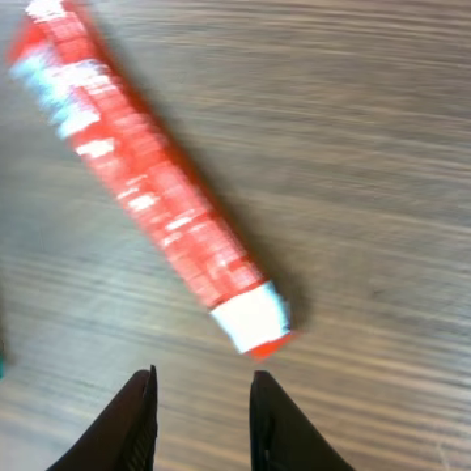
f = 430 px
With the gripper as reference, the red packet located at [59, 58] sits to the left.
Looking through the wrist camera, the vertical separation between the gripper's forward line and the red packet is 0.066 m up.
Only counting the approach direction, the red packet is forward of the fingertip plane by 0.091 m.
